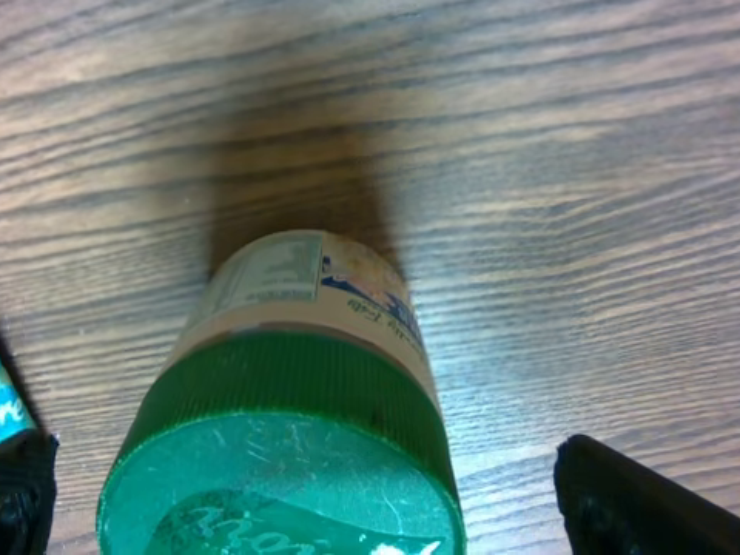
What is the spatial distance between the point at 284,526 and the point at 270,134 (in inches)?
3.91

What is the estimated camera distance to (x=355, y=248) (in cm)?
13.8

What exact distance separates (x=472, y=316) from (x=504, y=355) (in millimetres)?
19

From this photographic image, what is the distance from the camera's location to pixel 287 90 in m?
0.13

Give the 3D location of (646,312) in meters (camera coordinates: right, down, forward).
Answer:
(0.087, 0.011, 0.168)

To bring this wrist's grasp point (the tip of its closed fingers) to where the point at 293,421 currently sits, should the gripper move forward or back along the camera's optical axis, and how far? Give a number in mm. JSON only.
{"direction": "back", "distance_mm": 18}

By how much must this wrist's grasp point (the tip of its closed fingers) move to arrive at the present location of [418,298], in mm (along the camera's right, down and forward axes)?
(25, -28, 68)

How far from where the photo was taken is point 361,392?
85mm

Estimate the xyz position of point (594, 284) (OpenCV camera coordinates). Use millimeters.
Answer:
(69, 2, 163)

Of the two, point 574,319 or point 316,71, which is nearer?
point 316,71

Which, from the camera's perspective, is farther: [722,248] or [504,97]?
[722,248]

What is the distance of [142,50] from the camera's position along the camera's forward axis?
0.415 feet

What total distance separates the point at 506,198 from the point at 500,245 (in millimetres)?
15

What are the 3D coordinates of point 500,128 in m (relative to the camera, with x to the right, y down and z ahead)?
(0.035, -0.041, 0.141)

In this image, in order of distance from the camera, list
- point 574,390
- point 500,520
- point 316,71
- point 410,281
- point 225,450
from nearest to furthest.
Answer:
point 225,450 < point 316,71 < point 410,281 < point 574,390 < point 500,520

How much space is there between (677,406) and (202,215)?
173mm

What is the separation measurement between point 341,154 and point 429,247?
0.04 meters

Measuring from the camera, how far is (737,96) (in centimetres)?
14.2

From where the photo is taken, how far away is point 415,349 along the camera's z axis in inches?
4.47

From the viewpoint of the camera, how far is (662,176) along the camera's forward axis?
0.491 feet

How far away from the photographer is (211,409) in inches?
3.01

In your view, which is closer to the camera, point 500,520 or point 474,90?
point 474,90

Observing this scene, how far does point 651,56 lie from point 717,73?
1.8cm

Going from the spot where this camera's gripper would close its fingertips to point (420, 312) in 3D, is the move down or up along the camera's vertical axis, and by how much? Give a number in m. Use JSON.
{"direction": "up", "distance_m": 0.023}

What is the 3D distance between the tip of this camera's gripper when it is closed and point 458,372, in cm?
8.9

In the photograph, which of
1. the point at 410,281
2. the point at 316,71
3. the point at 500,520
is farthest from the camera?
the point at 500,520

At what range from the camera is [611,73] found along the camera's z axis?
0.449 feet
